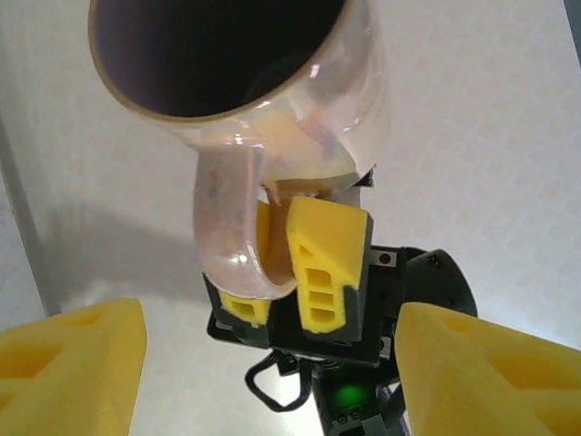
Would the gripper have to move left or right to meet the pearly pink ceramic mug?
left

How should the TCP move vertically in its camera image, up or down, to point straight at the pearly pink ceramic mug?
up

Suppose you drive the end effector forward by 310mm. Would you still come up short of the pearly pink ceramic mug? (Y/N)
N

